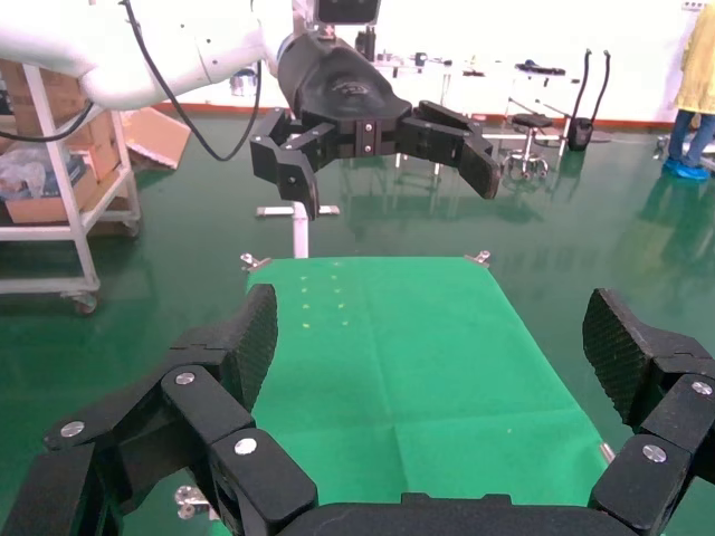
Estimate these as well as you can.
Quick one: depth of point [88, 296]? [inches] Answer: ~76.9 in
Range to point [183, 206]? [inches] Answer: ~113.1 in
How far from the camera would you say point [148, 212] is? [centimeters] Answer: ~279.5 cm
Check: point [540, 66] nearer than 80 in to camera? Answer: no
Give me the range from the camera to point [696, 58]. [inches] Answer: ~130.5 in
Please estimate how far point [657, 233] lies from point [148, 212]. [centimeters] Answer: ~299.2 cm
